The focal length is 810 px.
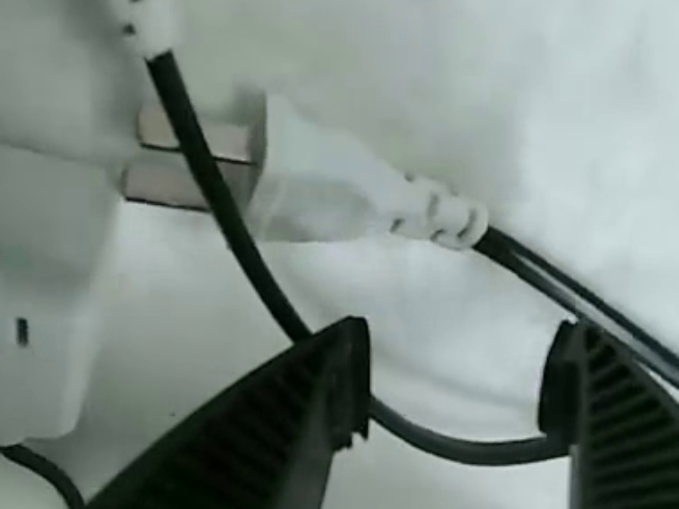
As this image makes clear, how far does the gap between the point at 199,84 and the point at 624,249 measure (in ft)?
0.243

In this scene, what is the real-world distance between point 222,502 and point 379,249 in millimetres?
59

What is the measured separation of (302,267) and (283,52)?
0.043m

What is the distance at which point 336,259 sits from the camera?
0.473 ft

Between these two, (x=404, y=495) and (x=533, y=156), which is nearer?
(x=533, y=156)

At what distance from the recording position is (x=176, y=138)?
12.7 centimetres

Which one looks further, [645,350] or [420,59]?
[645,350]

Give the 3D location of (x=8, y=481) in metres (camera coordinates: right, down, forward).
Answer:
(-0.076, 0.052, 0.194)

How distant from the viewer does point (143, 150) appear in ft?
0.425

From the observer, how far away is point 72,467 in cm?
18.9

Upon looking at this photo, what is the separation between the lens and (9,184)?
5.27 inches

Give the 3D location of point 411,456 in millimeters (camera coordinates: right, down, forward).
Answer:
(16, 44, 179)

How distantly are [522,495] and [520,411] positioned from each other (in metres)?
0.029

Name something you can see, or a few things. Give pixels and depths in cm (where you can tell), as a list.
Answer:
- white two-prong plug [326, 186]: 12.6 cm
- black cable [442, 442]

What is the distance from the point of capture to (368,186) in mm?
127

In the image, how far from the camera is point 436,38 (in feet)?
0.365

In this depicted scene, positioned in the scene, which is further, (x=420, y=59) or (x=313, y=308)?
(x=313, y=308)

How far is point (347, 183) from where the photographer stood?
0.125 metres
